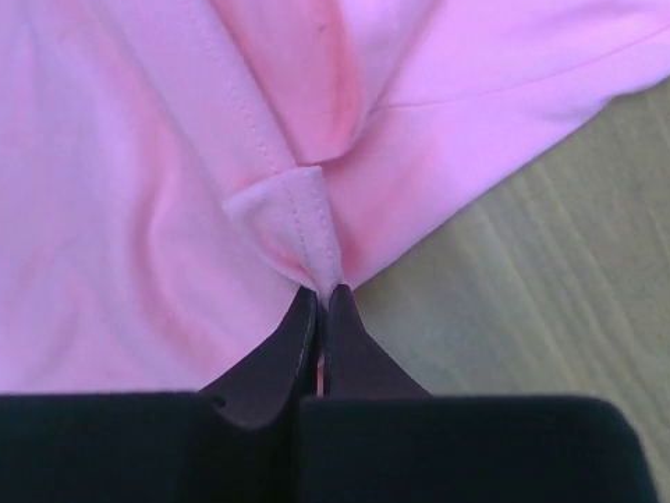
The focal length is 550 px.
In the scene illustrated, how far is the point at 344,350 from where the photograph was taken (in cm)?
9.9

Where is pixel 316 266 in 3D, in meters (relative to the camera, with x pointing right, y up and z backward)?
(-0.005, -0.004, -0.152)

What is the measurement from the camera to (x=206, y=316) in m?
0.21

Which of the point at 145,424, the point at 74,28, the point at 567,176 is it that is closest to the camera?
the point at 145,424

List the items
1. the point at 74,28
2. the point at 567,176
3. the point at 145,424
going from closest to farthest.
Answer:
the point at 145,424
the point at 74,28
the point at 567,176

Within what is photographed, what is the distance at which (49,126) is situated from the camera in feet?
0.66

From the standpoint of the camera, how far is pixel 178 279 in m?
0.21

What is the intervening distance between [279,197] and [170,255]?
78 mm

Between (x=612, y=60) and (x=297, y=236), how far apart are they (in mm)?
144

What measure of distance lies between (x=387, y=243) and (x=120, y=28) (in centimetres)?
12.4

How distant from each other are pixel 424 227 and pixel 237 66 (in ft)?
0.30

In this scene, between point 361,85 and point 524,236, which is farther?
point 524,236

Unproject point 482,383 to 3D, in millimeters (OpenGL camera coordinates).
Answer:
(61, -54, -228)

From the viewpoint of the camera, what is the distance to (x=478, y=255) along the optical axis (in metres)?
0.22

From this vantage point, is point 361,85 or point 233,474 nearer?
point 233,474

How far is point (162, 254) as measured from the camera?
0.21 metres

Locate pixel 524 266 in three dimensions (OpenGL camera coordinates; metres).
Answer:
(0.076, -0.006, -0.220)

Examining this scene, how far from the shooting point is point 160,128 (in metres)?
0.20

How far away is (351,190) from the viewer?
0.679 feet

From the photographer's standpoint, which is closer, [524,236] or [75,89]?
[75,89]

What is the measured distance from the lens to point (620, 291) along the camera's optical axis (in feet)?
0.73

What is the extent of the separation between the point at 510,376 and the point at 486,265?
0.05 m

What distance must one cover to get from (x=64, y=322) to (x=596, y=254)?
0.21 m
